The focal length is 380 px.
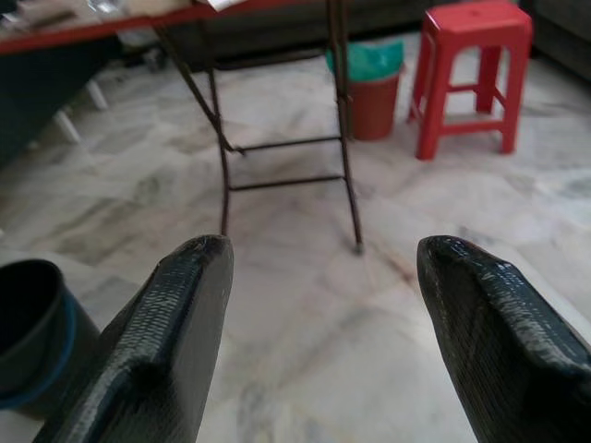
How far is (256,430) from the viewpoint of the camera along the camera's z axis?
2.623ft

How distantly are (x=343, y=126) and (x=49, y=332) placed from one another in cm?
89.4

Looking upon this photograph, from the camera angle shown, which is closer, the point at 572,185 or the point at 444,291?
the point at 444,291

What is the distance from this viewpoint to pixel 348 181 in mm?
1124

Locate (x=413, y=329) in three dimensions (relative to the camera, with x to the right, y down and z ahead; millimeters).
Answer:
(278, 269, 899)

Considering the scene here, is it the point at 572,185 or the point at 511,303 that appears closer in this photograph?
the point at 511,303

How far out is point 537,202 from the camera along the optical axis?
3.738 feet

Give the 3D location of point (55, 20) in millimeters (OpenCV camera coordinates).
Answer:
(-397, -324, 615)

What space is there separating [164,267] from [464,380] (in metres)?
0.065

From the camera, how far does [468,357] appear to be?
74 millimetres

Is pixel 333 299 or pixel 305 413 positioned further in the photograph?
pixel 333 299

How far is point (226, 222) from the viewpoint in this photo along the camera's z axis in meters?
1.143

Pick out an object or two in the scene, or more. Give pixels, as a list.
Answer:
- green liner (377, 63)

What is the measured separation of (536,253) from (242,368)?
826 mm

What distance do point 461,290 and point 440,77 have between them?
1267 mm

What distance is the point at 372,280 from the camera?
1.017 m

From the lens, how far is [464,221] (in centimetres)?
112.6

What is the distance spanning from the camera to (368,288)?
1.002 m
